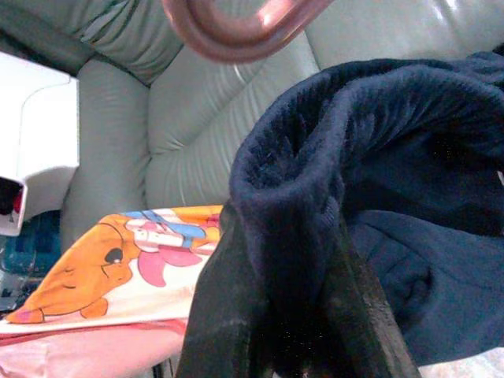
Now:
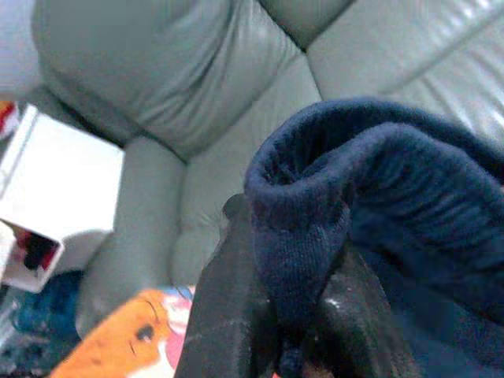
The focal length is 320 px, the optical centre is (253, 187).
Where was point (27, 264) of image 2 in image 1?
[2, 211]
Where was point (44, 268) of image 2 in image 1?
[17, 212]
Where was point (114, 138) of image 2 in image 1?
[63, 65]
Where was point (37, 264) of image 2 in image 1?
[10, 209]
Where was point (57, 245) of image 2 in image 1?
[22, 186]
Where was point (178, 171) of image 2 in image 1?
[140, 95]
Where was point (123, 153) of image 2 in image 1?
[76, 81]
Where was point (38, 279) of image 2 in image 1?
[15, 224]
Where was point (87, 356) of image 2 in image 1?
[57, 282]
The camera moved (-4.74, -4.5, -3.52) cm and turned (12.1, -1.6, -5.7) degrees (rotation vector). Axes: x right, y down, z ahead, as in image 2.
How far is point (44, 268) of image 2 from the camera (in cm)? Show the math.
Same point in image 1: (17, 212)
Lens distortion: small
Without the rotation = (17, 212) rotated by (-12.1, 1.6, 5.7) degrees = (19, 257)
Parallax in x = 19 − 44 = -25 px
Pixels from centre = 19 − 253 = -234 px
Depth = (focal length × move right − pixels from centre × move ahead) ÷ parallax = (320 × (-4.74) − (-234) × (-3.52)) ÷ (-25) = (-1516.8 − 823.68) ÷ (-25) = -2340.48 ÷ (-25) = 93.6 cm
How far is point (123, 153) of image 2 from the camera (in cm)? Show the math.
Same point in image 1: (76, 81)
Lens distortion: small
Without the rotation = (76, 81) rotated by (-12.1, 1.6, 5.7) degrees = (103, 138)
Parallax in x = 103 − 123 = -20 px
Pixels from centre = 103 − 253 = -150 px
Depth = (focal length × move right − pixels from centre × move ahead) ÷ parallax = (320 × (-4.74) − (-150) × (-3.52)) ÷ (-20) = (-1516.8 − 528) ÷ (-20) = -2044.8 ÷ (-20) = 102.2 cm
